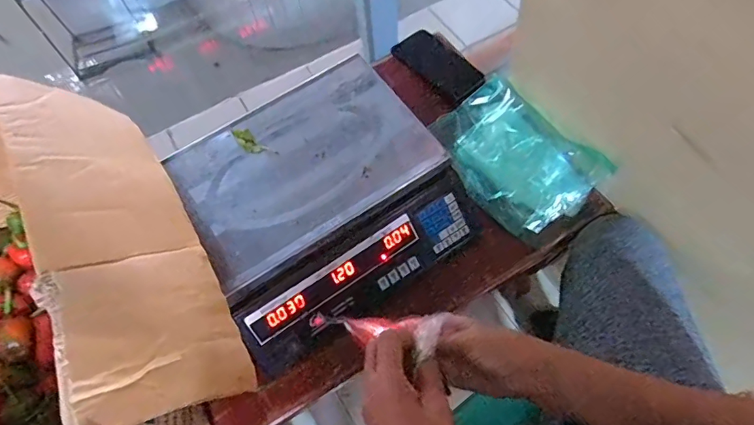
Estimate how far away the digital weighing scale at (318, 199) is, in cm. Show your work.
Edge pixels: (215, 272), (443, 147)
Physical size parallel to the image plane ≈ 34.7 cm
Size in pixels = √((443 - 215)² + (272 - 147)²) = 260 px
Focal length ≈ 460 px
Depth = focal length × physical size / size in pixels = 460 × 34.7 / 260 = 61.4 cm
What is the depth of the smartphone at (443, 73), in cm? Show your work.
Edge pixels: (407, 37), (472, 93)
Physical size parallel to the image plane ≈ 14.7 cm
Size in pixels = √((472 - 407)² + (93 - 37)²) = 86 px
Depth = focal length × physical size / size in pixels = 460 × 14.7 / 86 = 78.6 cm
